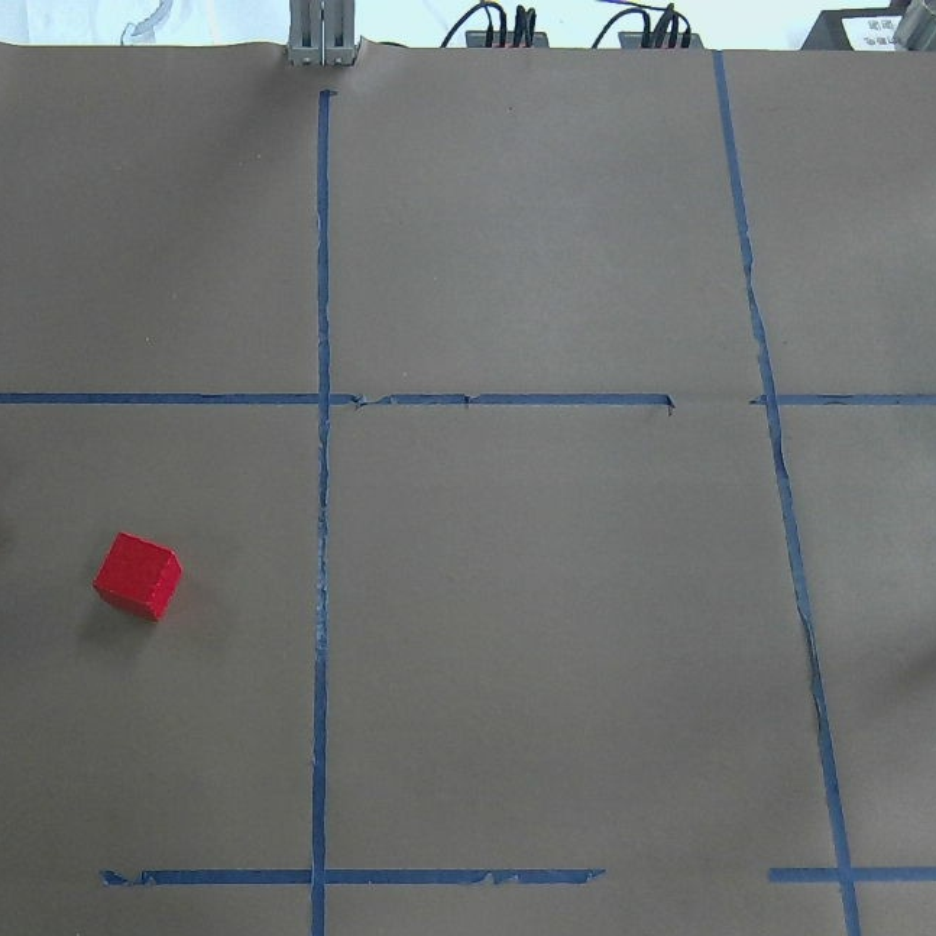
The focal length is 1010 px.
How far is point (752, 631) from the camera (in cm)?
82.4
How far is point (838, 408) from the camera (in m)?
0.90
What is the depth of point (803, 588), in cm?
83.5
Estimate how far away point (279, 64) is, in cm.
102.4
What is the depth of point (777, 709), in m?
0.80
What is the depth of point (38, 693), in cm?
80.4
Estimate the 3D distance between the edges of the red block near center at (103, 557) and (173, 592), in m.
0.06
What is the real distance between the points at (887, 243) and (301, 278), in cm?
55.8
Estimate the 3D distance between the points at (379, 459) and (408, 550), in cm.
8.6
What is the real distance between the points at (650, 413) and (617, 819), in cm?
35.3
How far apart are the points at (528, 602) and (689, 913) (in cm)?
26.0
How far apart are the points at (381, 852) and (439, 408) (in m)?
0.38
